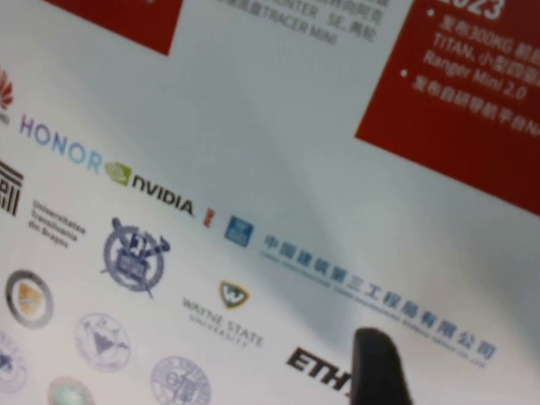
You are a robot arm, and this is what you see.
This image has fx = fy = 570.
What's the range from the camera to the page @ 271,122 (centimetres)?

13.0 cm

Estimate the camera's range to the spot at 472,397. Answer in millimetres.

127 mm

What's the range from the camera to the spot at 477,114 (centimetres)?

11.6 cm

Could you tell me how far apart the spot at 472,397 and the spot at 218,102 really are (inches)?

3.4 in

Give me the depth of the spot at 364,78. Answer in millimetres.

122 mm

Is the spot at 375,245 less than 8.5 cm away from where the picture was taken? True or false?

False

